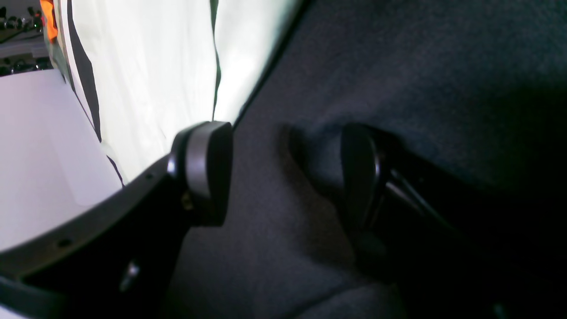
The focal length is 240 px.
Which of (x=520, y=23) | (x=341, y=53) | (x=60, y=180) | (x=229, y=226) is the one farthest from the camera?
(x=60, y=180)

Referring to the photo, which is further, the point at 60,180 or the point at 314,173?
the point at 60,180

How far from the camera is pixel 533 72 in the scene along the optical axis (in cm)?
6.5

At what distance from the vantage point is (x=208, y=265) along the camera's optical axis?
11.51 inches

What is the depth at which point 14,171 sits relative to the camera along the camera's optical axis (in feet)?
2.02

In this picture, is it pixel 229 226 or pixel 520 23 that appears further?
pixel 229 226

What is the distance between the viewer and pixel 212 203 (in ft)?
0.27

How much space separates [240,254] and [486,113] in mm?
204

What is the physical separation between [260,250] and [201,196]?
129mm

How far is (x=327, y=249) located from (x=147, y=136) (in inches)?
10.44

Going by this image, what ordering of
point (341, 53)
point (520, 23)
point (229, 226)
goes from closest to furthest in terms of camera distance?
point (520, 23)
point (341, 53)
point (229, 226)

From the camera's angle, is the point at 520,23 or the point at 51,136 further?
the point at 51,136

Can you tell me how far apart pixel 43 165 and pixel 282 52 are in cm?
82.6

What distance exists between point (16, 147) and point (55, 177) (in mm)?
136

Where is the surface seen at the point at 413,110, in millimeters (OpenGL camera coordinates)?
(48, 18, -89)

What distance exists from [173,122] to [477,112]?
0.755 ft

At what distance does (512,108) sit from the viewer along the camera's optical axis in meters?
0.07

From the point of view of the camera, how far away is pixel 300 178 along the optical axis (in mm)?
140

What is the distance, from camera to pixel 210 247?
0.27 m

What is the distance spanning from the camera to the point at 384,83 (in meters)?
0.09

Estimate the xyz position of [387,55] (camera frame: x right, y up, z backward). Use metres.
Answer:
(0.038, 0.038, -0.089)

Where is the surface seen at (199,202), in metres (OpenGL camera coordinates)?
(-0.028, -0.015, -0.083)

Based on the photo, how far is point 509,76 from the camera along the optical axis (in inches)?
2.71
